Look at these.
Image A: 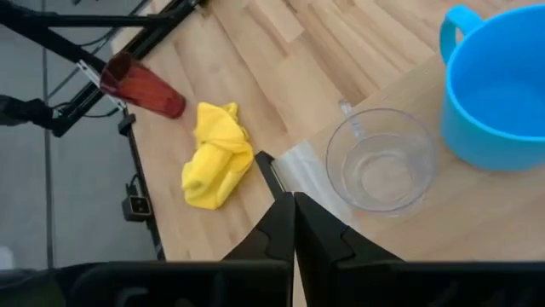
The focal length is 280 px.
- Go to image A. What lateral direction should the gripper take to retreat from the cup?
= left
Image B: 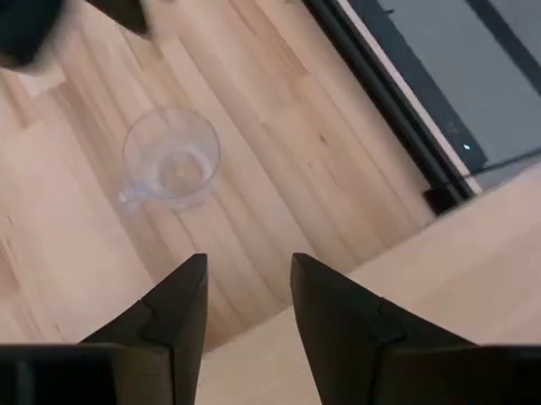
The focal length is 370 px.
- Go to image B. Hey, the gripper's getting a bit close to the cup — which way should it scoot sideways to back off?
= right
